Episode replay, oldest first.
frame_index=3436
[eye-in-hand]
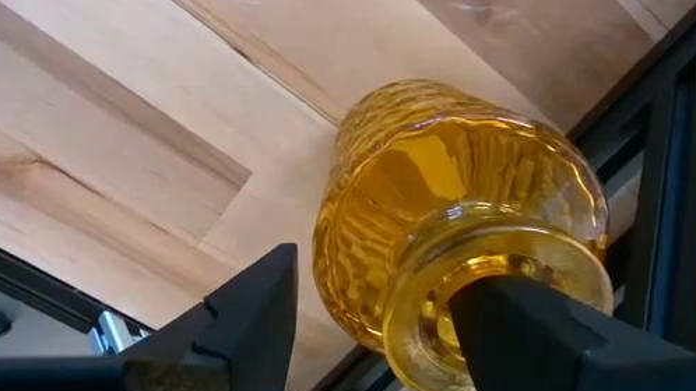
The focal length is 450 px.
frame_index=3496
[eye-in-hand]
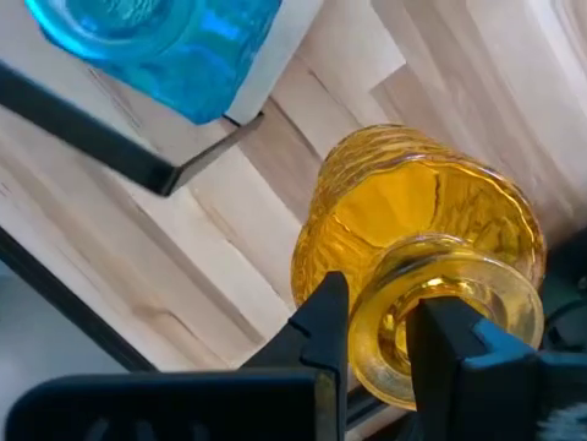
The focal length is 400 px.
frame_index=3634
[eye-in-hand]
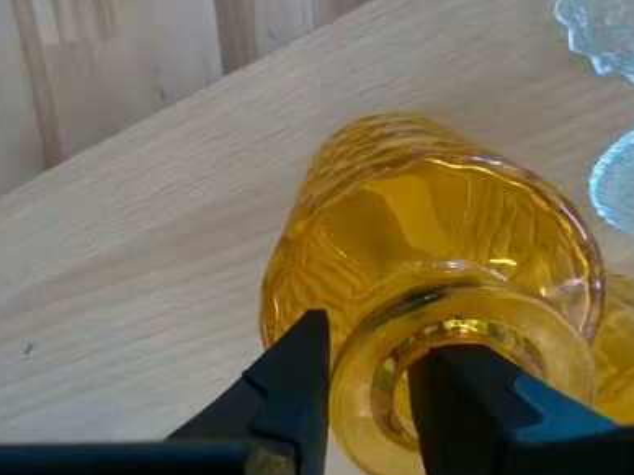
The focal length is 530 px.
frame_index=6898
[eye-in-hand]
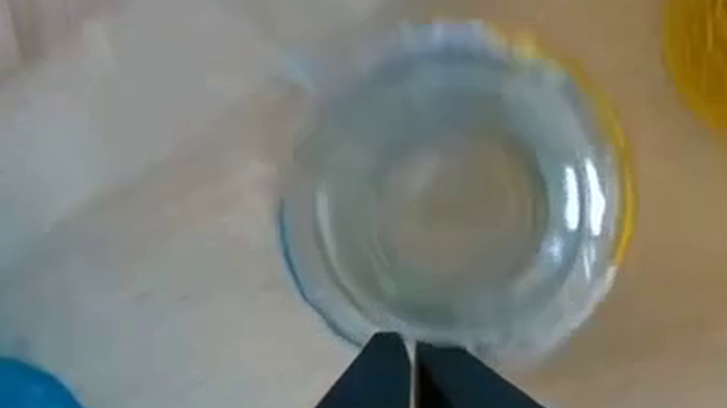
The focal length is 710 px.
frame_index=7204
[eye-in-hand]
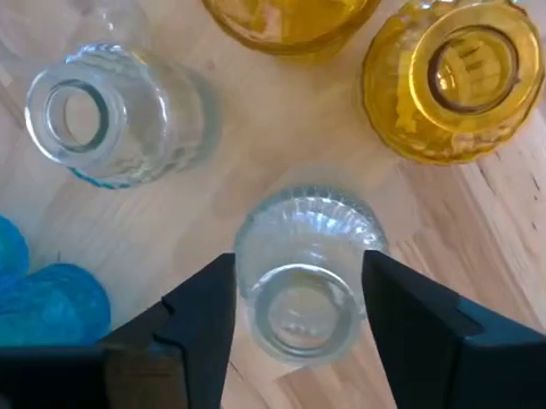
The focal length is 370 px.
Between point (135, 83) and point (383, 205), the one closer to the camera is point (135, 83).
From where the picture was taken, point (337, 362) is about 12 inches away.
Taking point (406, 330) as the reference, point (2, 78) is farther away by 8 inches.
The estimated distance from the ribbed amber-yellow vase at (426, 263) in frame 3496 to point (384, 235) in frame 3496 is 1 inch.
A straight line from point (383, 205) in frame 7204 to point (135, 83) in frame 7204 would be 7 inches long.
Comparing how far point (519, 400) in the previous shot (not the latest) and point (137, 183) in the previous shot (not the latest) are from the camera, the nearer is point (519, 400) in the previous shot (not the latest).
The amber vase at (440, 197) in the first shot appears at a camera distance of 4 inches.
